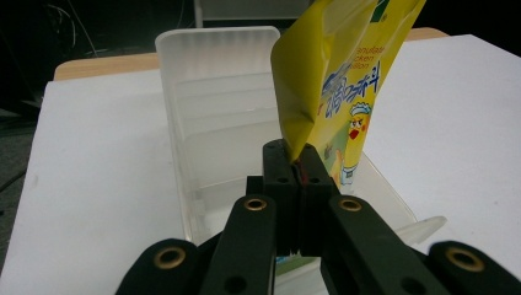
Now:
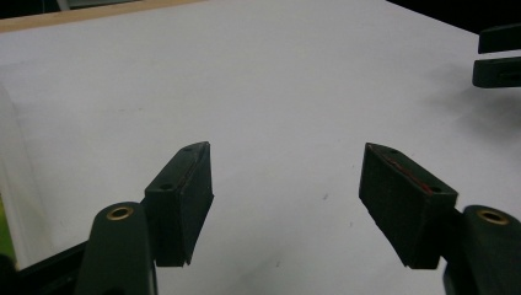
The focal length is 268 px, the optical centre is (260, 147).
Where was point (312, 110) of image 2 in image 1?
[472, 143]
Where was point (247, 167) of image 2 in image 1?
[436, 172]
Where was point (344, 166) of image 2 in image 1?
[504, 186]
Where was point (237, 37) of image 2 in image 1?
[401, 79]
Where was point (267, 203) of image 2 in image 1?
[455, 196]
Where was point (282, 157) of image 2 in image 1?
[457, 171]
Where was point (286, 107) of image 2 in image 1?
[453, 138]
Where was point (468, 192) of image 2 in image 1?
out of view
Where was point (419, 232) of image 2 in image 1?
on the gripper
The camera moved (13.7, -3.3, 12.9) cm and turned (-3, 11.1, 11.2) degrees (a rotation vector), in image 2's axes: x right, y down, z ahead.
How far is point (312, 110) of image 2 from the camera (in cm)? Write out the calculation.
Match in image 1: (472, 143)
Lens distortion: small
Corrected for the turn = (472, 143) rotated by (3, -11.1, -11.2) degrees = (394, 98)
Parallax in x = 394 − 312 = 82 px
Pixels from centre = 394 − 260 = 134 px
Depth = (focal length × move right − pixels from centre × move ahead) ÷ parallax = (268 × 13.7 − 134 × 12.9) ÷ 82 = (3671.6 − 1728.6) ÷ 82 = 1943 ÷ 82 = 23.7 cm
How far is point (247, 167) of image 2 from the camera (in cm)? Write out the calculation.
Match in image 1: (436, 172)
Lens distortion: small
Corrected for the turn = (436, 172) rotated by (3, -11.1, -11.2) degrees = (370, 130)
Parallax in x = 370 − 247 = 123 px
Pixels from centre = 370 − 260 = 110 px
Depth = (focal length × move right − pixels from centre × move ahead) ÷ parallax = (268 × 13.7 − 110 × 12.9) ÷ 123 = (3671.6 − 1419) ÷ 123 = 2252.6 ÷ 123 = 18.3 cm
